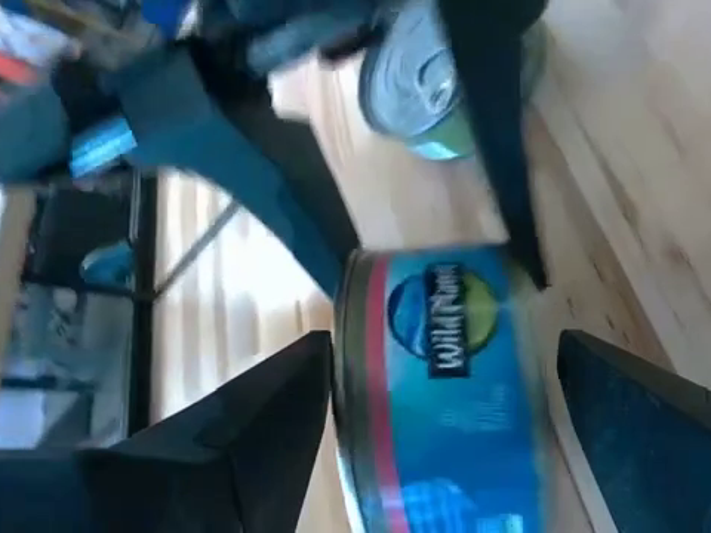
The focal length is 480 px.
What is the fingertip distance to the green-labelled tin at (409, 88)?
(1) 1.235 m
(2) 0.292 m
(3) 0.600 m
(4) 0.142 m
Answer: (4) 0.142 m
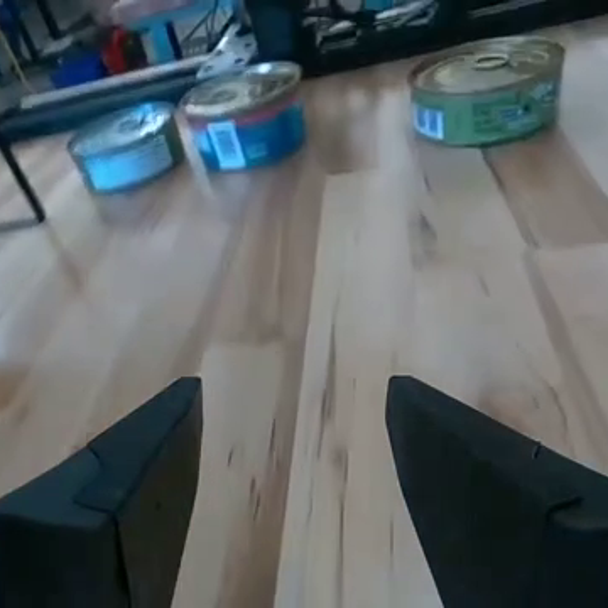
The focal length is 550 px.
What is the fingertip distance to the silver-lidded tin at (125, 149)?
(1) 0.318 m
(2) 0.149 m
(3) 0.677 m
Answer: (1) 0.318 m
